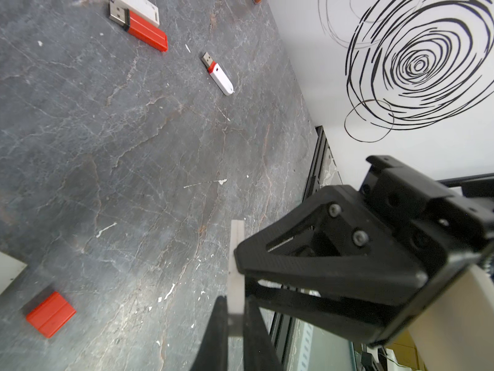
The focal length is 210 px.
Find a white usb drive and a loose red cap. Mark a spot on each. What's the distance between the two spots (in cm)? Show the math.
White usb drive: at (236, 286), depth ~ 9.4 cm
Loose red cap: at (51, 313), depth ~ 11.7 cm
Offset across the image ~ 10.7 cm
Depth offset = 11.7 - 9.4 = 2.3 cm
Distance = sqrt(offset across the image**2 + depth offset**2) = sqrt(10.7**2 + 2.3**2) = 10.9 cm
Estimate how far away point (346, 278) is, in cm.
9.1
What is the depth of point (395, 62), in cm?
48.0
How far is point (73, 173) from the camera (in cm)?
14.1
